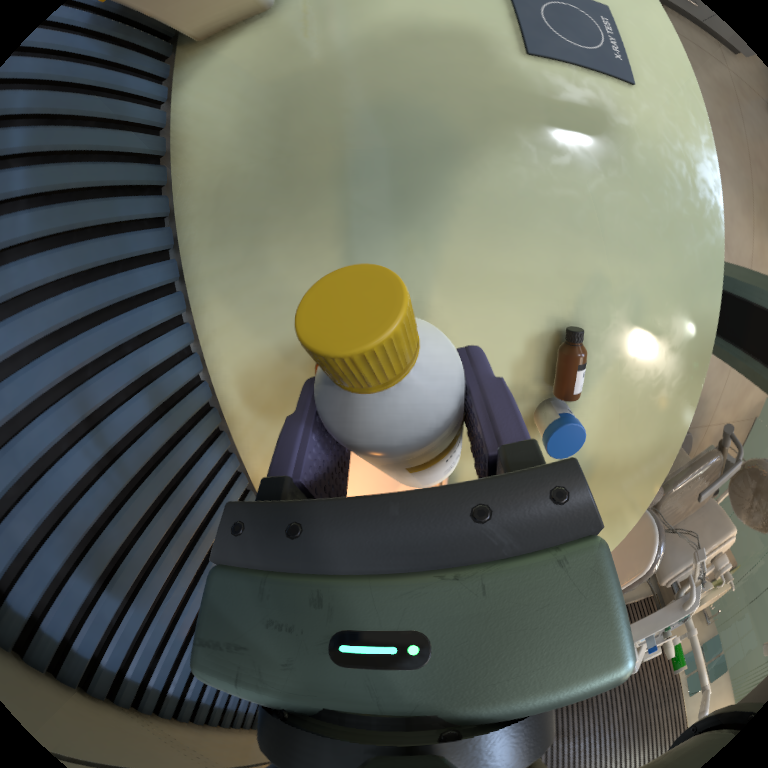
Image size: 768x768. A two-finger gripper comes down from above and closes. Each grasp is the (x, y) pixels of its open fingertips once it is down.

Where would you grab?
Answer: [[534, 362], [595, 361]]

